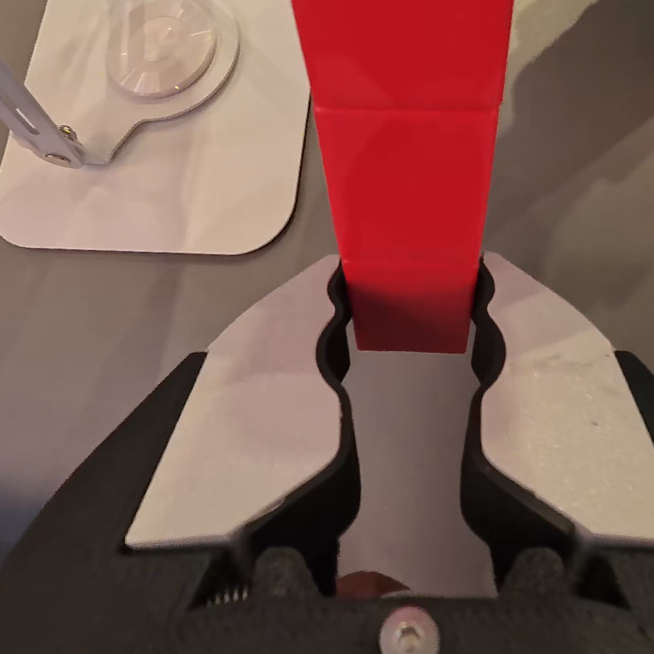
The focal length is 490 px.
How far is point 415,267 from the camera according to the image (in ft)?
0.35

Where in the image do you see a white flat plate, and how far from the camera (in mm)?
(145,206), 270 mm

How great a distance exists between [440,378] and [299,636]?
0.17m

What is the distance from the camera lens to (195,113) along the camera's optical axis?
0.892 ft

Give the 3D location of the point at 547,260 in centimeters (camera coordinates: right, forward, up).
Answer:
(10.2, 20.8, 3.2)

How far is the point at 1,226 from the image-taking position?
0.29 metres

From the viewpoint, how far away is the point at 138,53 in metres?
0.28

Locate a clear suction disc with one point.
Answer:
(161, 58)

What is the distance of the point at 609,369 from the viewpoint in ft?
0.26

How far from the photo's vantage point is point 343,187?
9.1 centimetres

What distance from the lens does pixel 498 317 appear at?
3.76 inches

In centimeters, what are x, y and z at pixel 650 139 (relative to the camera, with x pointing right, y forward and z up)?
(15.3, 20.2, 9.0)

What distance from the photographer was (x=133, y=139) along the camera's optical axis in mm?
280

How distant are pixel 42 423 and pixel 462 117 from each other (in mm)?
257

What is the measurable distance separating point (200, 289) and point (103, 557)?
19.7cm
